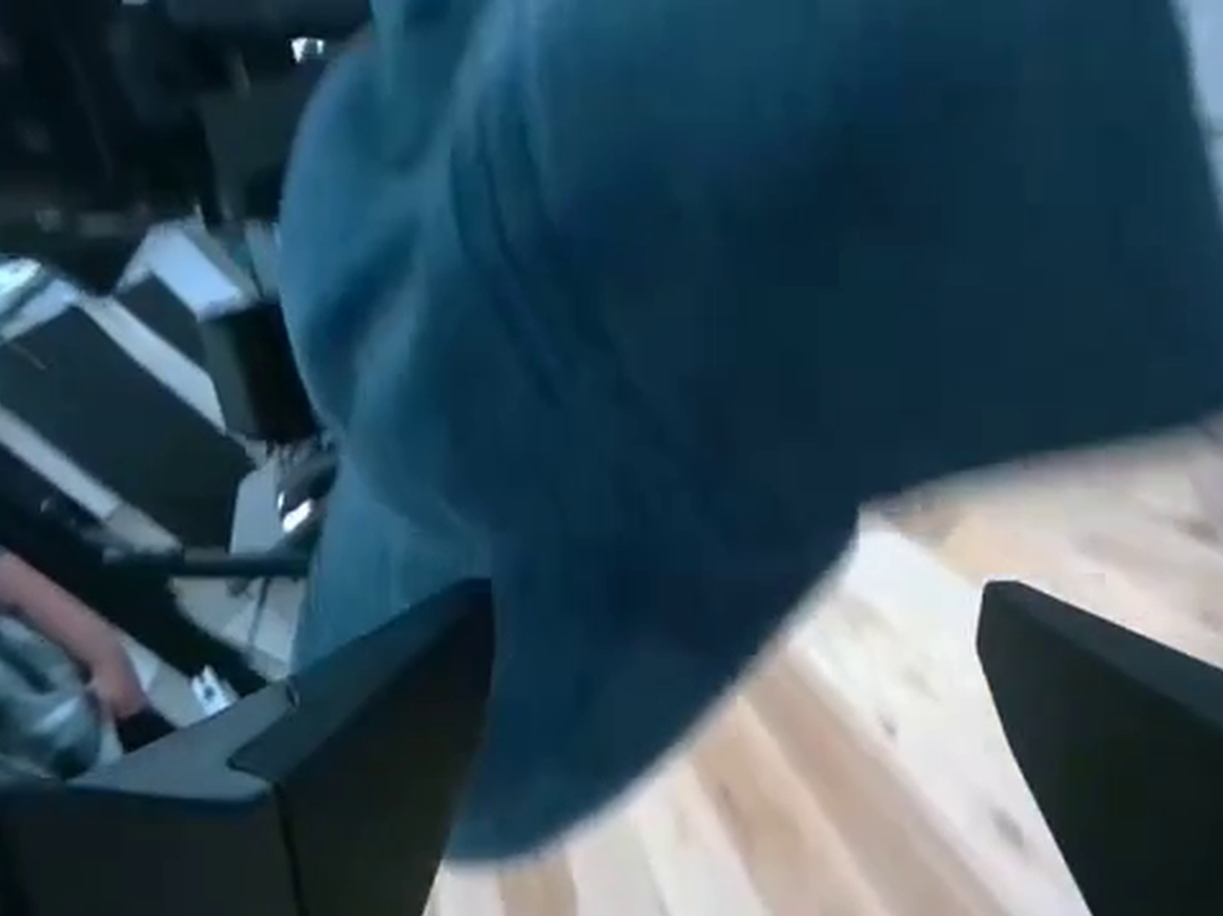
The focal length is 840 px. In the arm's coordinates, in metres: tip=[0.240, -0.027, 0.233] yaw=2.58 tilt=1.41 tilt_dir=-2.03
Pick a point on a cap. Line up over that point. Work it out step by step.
Cap: pixel (784, 333)
Going straight down, the gripper lands at: (738, 610)
Offset right in the picture ~ 0.024 m
Offset up in the picture ~ 0.000 m
Picture right, in the arm's axes = (cos(yaw), sin(yaw)) = (cos(2.58), sin(2.58)) = (-0.846, 0.533)
Picture up, in the arm's axes = (-sin(yaw), cos(yaw)) = (-0.533, -0.846)
Move = offset right * picture right + offset up * picture up = 0.024 * (-0.846, 0.533) + 0.000 * (-0.533, -0.846) = (-0.020, 0.013) m
New position = tip + move = (0.240, -0.027) + (-0.020, 0.013) = (0.220, -0.014) m
Distance to move = sqrt((-0.020)**2 + 0.013**2) = 0.024 m
Lined up to begin with (within 0.02 m)? 0.024 >= 0.02, so no
